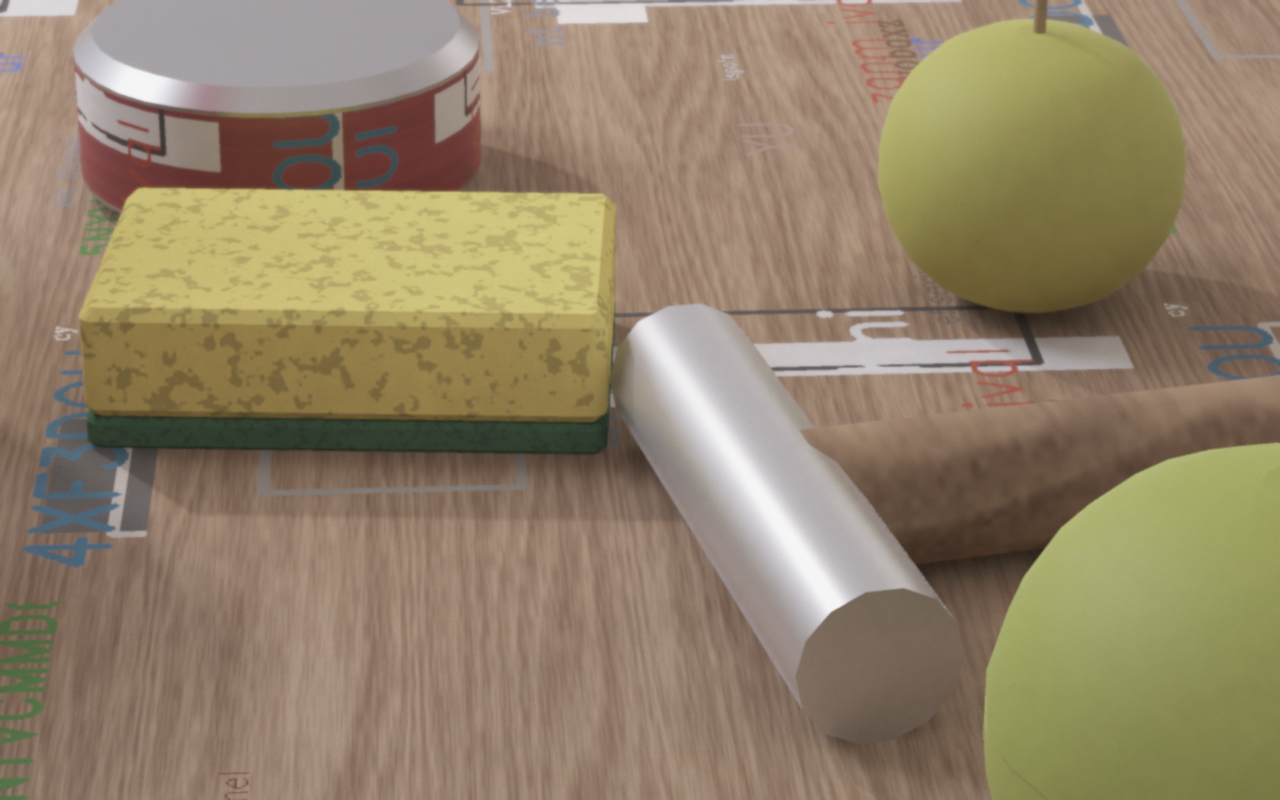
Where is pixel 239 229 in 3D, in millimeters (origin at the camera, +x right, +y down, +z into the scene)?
(-75, -32, 640)

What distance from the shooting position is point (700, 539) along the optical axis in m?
0.567

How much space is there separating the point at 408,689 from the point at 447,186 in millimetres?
195

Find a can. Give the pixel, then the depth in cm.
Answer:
[278, 96], 68.6 cm

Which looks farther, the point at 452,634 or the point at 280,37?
the point at 280,37

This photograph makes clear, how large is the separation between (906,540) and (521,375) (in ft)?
0.273

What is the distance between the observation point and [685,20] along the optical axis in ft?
2.732

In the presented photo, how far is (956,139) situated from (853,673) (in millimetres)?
158

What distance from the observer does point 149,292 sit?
0.613 metres

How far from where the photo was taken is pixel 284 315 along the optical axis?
1.987 feet

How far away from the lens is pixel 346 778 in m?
0.516

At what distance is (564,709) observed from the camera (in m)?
0.535

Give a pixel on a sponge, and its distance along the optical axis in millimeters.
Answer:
[353, 322], 605 millimeters

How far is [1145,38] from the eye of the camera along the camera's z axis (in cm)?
82.3

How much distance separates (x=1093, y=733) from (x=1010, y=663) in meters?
0.021

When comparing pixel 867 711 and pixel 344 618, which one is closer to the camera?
pixel 867 711

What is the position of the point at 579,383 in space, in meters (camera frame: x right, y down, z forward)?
(-0.011, -0.003, 0.609)

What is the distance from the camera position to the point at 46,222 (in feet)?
2.341
